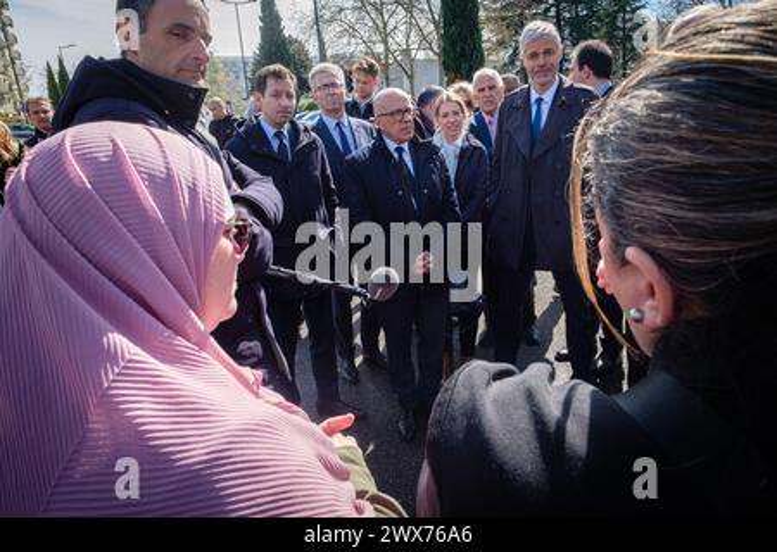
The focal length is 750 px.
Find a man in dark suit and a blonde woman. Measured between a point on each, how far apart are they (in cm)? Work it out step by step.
Man in dark suit: at (536, 197), depth ≈ 366.5 cm
Blonde woman: at (467, 192), depth ≈ 410.9 cm
Offset across the image ≈ 29.9 cm
Depth offset = 410.9 - 366.5 = 44.4 cm
Straight-line distance = sqrt(offset across the image^2 + depth offset^2) = sqrt(29.9^2 + 44.4^2) = 53.5 cm
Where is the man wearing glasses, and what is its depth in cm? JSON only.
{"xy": [406, 199], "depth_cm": 355.3}
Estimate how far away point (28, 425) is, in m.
1.596
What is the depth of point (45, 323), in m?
1.618
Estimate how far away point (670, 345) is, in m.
1.586
